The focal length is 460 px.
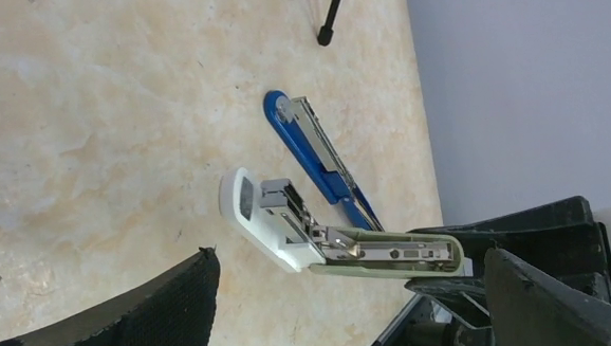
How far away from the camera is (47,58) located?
300 mm

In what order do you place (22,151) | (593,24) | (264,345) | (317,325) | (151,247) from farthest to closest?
(593,24)
(317,325)
(264,345)
(151,247)
(22,151)

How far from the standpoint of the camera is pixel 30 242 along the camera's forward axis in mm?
278

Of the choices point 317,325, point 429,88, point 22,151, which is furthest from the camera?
point 429,88

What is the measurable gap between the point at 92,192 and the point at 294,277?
0.224 m

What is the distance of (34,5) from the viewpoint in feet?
0.979

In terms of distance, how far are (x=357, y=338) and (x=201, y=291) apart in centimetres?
46.8

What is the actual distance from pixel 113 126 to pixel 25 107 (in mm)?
55

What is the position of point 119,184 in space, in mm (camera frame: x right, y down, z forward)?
(-126, 9, 328)

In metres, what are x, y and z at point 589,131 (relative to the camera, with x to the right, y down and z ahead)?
(0.485, -0.071, 0.736)

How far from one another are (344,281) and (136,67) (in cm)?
33.1

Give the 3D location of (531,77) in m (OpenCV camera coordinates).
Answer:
(0.396, -0.167, 0.772)

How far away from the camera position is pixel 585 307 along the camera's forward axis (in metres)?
0.089

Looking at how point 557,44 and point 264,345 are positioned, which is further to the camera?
point 557,44

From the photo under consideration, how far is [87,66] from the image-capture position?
12.60 inches

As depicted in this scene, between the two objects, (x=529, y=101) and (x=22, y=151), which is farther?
(x=529, y=101)

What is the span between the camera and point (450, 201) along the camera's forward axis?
895mm

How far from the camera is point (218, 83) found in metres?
0.415

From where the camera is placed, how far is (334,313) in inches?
20.50

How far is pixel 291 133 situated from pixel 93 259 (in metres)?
0.233

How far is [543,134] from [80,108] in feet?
2.410

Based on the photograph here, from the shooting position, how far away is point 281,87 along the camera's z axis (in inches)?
19.27

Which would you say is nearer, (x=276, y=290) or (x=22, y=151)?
(x=22, y=151)
